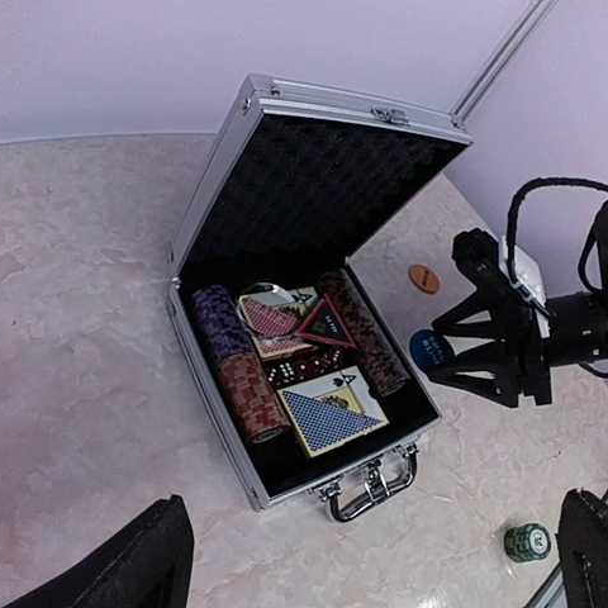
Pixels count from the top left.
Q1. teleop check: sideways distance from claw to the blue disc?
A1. 2 inches to the right.

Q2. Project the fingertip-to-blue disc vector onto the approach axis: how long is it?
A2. Roughly 10 inches.

